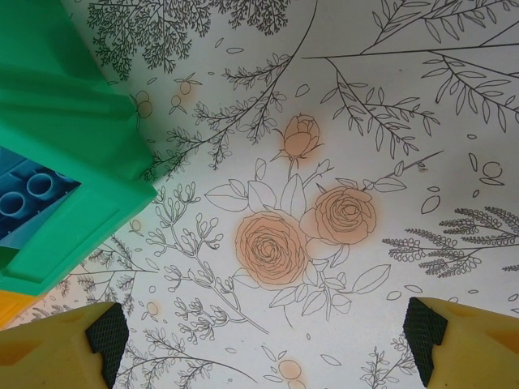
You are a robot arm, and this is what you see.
**Which half, bottom or top, does the blue legos at pixel (28, 194) occupy after the frame is given a three-quarter turn anticlockwise?**
top

**To put the blue legos at pixel (28, 194) at the image centre by turning the camera, should the camera turn right or left?**
left

